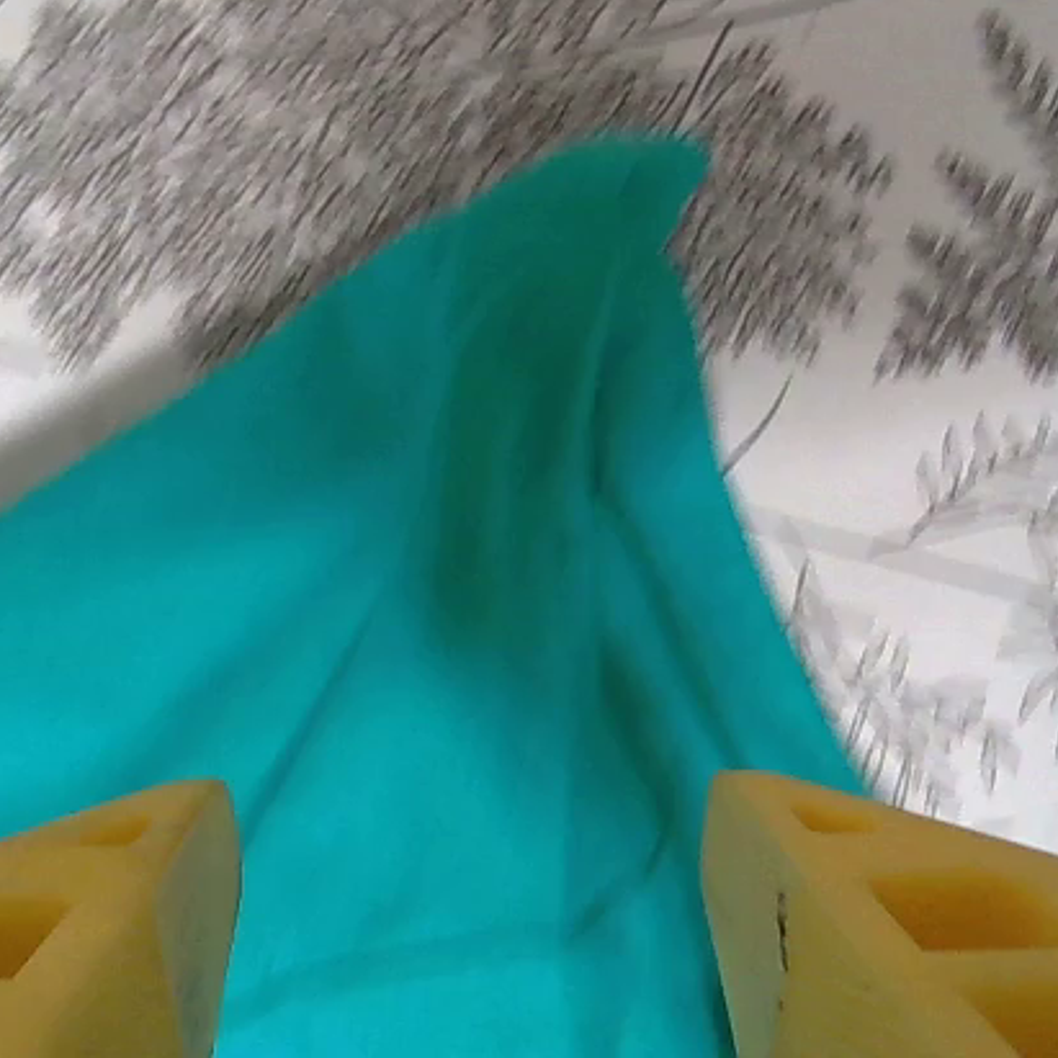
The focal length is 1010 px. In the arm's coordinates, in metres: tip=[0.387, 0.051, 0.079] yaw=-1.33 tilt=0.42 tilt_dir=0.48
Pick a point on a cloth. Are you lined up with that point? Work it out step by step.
Cloth: pixel (413, 583)
Spot straight below the gripper: (506, 660)
Error right in the picture ~ -0.015 m
Error up in the picture ~ 0.012 m
Picture right, in the arm's axes = (cos(yaw), sin(yaw)) = (cos(-1.33), sin(-1.33)) = (0.238, -0.971)
Picture up, in the arm's axes = (-sin(yaw), cos(yaw)) = (0.971, 0.238)
Move = error right * picture right + error up * picture up = -0.015 * (0.238, -0.971) + 0.012 * (0.971, 0.238) = (0.008, 0.017) m
Target = tip + move = (0.387, 0.051) + (0.008, 0.017) = (0.395, 0.068) m
Length of the move = sqrt(0.008**2 + 0.017**2) = 0.019 m
Lined up (within 0.02 m)? 0.019 < 0.02, so yes
